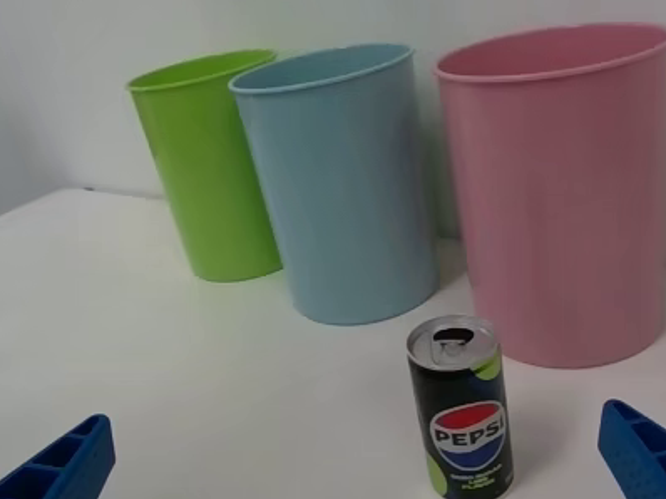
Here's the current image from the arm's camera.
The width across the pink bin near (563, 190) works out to 14 centimeters.
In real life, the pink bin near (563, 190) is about 27 centimeters long.
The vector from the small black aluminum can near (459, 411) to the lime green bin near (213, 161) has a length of 40 centimeters.
